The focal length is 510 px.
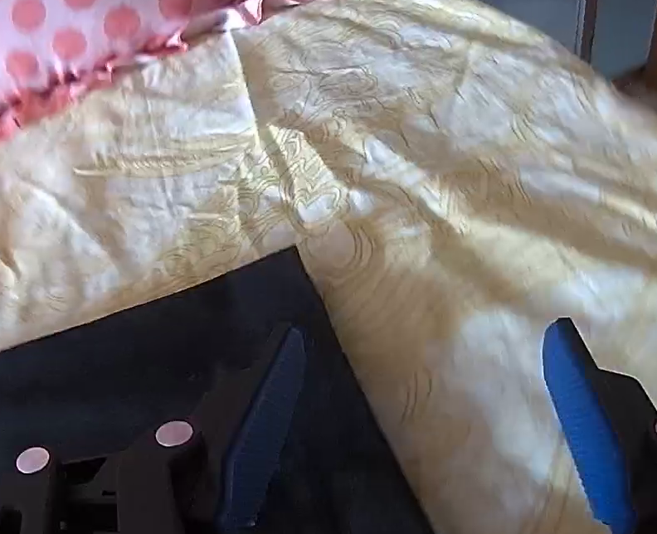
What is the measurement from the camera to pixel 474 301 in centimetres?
16.8

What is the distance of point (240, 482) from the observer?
79 millimetres

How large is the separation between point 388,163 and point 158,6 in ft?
0.768

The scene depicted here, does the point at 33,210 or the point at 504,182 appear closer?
the point at 504,182

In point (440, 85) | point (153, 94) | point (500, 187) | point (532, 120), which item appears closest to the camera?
point (500, 187)

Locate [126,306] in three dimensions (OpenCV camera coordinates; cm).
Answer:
(-8.4, 1.8, 20.0)

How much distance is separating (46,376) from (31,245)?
0.322ft

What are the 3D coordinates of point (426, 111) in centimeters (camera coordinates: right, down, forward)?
(4.7, -7.5, 23.7)

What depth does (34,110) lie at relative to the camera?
335 millimetres

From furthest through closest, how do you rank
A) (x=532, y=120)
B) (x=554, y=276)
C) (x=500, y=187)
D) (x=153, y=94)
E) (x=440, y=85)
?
(x=153, y=94), (x=440, y=85), (x=532, y=120), (x=500, y=187), (x=554, y=276)

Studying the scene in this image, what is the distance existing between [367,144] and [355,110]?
28mm

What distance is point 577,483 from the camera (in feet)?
0.412

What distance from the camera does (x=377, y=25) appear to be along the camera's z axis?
30.0 cm

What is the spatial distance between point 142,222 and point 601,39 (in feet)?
4.471

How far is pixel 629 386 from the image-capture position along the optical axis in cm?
8.4

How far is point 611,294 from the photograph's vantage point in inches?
6.16

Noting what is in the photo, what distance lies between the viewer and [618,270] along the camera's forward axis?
0.525ft

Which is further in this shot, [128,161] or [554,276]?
[128,161]

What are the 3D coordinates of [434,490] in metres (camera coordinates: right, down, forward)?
(0.028, 0.065, 0.137)

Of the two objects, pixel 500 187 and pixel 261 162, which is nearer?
pixel 500 187

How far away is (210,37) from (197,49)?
1.7 cm

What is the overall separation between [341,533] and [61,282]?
0.166 meters

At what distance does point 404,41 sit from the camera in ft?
0.922
